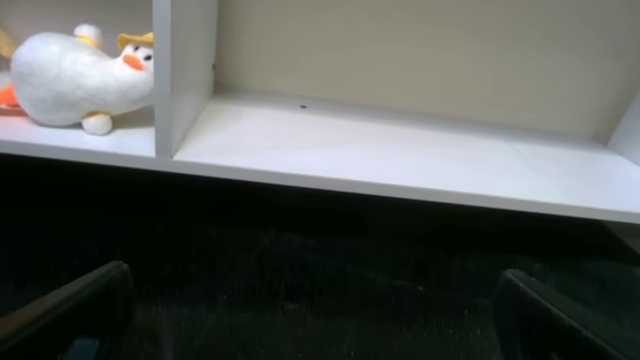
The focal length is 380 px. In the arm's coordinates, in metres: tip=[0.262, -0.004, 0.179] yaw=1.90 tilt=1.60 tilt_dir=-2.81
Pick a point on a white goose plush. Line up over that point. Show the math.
White goose plush: at (74, 76)
Going straight down, the gripper lands: below the picture
Offset right in the picture ≈ -0.203 m
Offset up in the picture ≈ 0.231 m
Picture right, in the arm's axes = (cos(yaw), sin(yaw)) = (cos(1.90), sin(1.90)) = (-0.323, 0.946)
Picture up, in the arm's axes = (-sin(yaw), cos(yaw)) = (-0.946, -0.323)
Move = offset right · picture right + offset up · picture up = -0.203 · (-0.323, 0.946) + 0.231 · (-0.946, -0.323) = (-0.153, -0.267) m
Target = tip + move = (0.262, -0.004) + (-0.153, -0.267) = (0.109, -0.271) m
Distance to move = √((-0.153)² + (-0.267)²) = 0.308 m
Lined up to begin with (within 0.02 m)? 0.308 ≥ 0.02, so no
